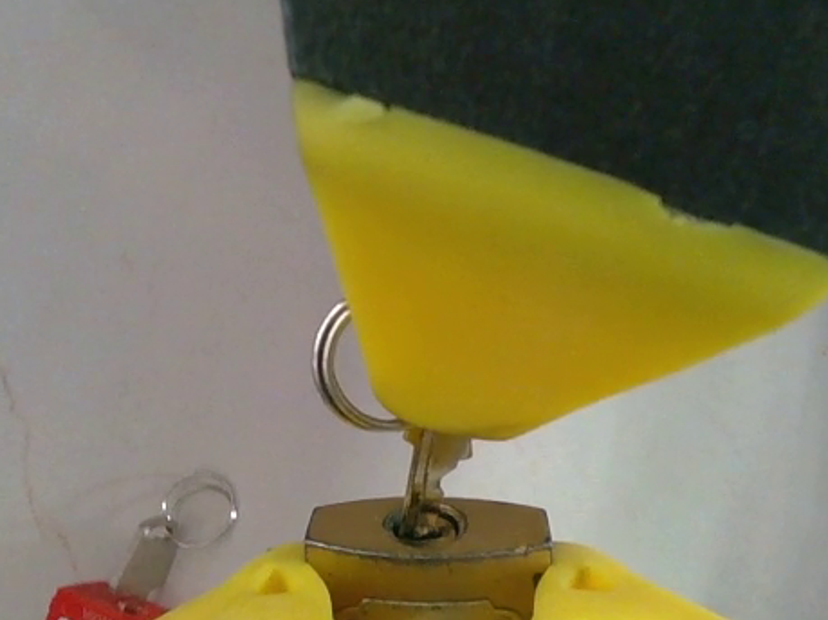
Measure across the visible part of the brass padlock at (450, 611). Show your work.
Real span ≈ 2.1 cm
Opposite edges: (334, 611), (533, 611)
Span in pixels = 533 − 334 = 199 px
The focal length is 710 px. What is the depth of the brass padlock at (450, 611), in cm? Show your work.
Depth = focal length × real span / span in pixels = 710 × 2.1 / 199 = 7.5 cm
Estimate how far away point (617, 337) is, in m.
0.049
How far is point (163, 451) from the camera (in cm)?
22.3
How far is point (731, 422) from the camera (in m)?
0.182
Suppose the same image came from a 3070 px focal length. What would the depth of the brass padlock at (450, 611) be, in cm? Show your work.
Depth = focal length × real span / span in pixels = 3070 × 2.1 / 199 = 32.4 cm
